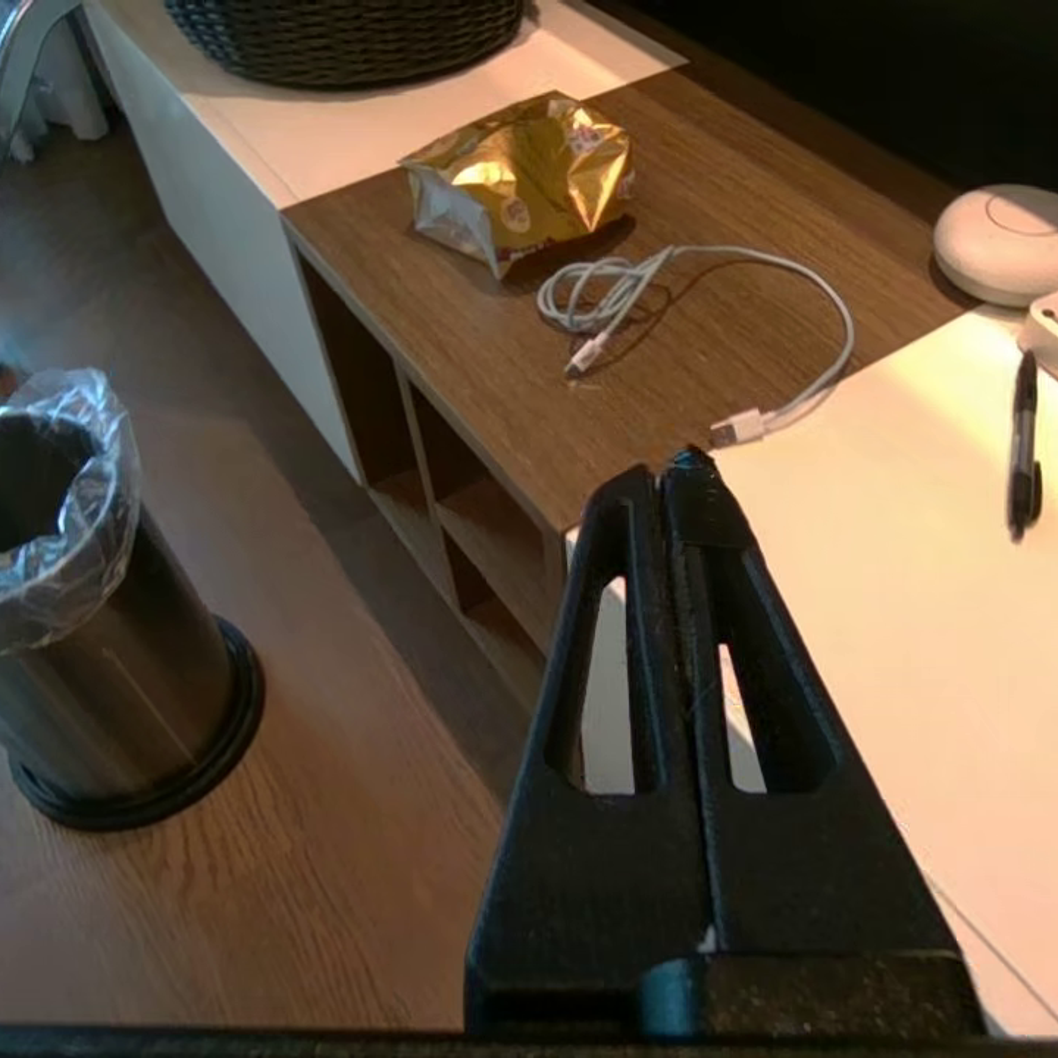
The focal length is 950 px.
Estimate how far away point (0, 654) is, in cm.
61.3
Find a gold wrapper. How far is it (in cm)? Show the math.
Location: (525, 178)
Edges: (420, 231), (625, 132)
Span in the image = √((625 - 420)² + (231 - 132)²) = 228 px
Physical span ≈ 15.3 cm
Distance = focal length · physical span / span in the image = 950 · 15.3 / 228 = 63.8 cm
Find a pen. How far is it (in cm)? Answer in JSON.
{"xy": [1027, 475], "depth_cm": 49.4}
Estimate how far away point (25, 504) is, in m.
0.776
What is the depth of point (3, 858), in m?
0.809
